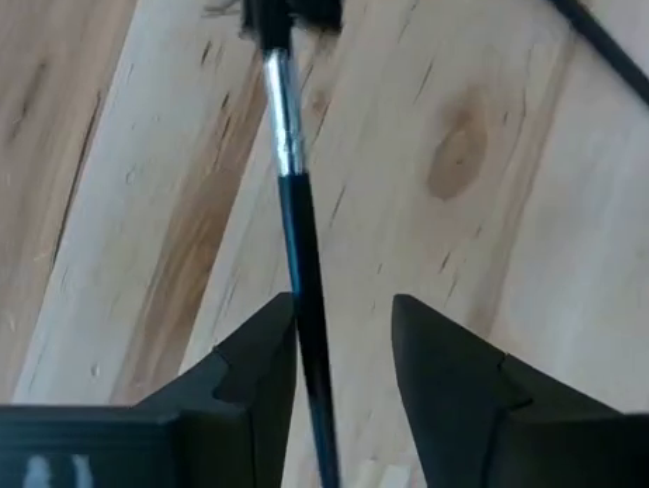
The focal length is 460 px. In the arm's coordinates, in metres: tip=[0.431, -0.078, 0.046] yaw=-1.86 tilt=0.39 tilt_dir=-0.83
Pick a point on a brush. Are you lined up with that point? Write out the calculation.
Brush: pixel (284, 4)
Spot straight below the gripper: (319, 296)
Offset right in the picture ≈ -0.021 m
Offset up in the picture ≈ 0.059 m
Picture right, in the arm's axes = (cos(yaw), sin(yaw)) = (cos(-1.86), sin(-1.86)) = (-0.285, -0.958)
Picture up, in the arm's axes = (-sin(yaw), cos(yaw)) = (0.958, -0.285)
Move = offset right * picture right + offset up * picture up = -0.021 * (-0.285, -0.958) + 0.059 * (0.958, -0.285) = (0.063, 0.003) m
Goal = tip + move = (0.431, -0.078) + (0.063, 0.003) = (0.494, -0.075) m
Length of the move = sqrt(0.063^2 + 0.003^2) = 0.063 m
Lined up (within 0.02 m)? 0.063 >= 0.02, so no
